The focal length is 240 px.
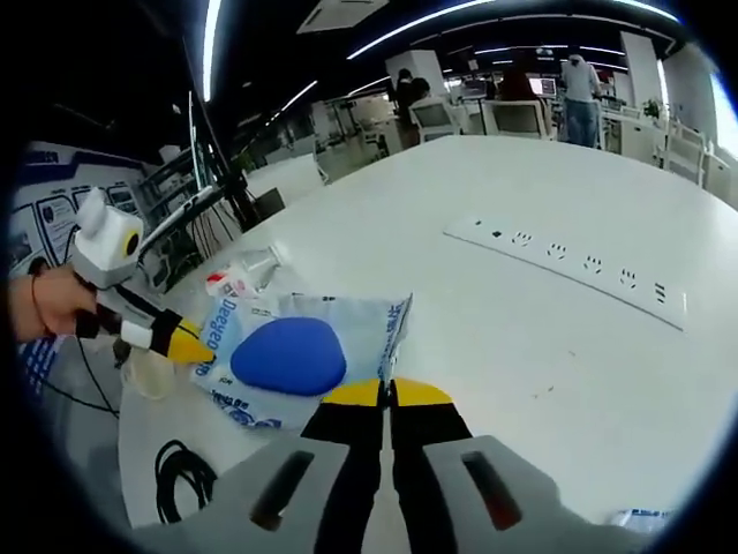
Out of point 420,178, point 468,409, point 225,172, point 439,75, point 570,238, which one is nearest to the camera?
point 468,409

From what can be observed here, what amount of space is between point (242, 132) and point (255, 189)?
11.613 ft

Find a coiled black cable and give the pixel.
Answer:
(185, 473)

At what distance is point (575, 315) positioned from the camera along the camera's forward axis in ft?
0.454

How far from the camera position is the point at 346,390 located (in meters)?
0.094

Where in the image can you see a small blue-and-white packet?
(652, 519)

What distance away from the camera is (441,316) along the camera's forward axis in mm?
185

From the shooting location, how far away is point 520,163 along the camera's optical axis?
1.349 feet

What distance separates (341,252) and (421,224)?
10.9cm

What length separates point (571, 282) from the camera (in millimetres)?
163

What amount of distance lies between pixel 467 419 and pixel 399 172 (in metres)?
0.528

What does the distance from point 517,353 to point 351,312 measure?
0.445ft

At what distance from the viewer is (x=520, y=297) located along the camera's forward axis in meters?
0.172

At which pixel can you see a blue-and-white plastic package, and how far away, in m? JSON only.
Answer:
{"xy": [369, 329], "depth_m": 0.185}

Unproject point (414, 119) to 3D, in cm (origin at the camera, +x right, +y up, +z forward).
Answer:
(36.4, 161.0, 223.8)

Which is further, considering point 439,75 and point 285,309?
point 439,75

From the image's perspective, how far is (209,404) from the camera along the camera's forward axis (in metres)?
0.163

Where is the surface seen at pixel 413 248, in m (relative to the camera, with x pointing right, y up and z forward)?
(0.037, 0.024, 0.271)

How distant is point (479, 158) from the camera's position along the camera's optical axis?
1.608 ft

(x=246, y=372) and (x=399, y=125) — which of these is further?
(x=399, y=125)

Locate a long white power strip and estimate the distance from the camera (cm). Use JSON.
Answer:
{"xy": [565, 254], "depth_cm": 18.8}

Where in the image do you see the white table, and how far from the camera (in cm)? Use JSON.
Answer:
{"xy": [519, 346], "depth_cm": 14.1}

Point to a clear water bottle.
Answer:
(236, 277)
